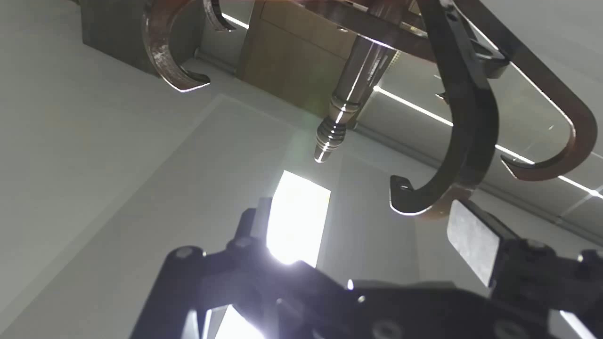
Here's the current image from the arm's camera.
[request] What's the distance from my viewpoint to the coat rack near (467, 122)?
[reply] about 19.0 centimetres
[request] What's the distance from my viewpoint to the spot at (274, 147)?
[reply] about 141.8 centimetres
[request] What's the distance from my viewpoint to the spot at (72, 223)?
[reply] about 130.0 centimetres
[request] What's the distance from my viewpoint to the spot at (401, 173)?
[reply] about 251.9 centimetres
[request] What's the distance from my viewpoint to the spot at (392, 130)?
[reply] about 271.6 centimetres
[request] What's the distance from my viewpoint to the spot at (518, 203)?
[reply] about 286.4 centimetres
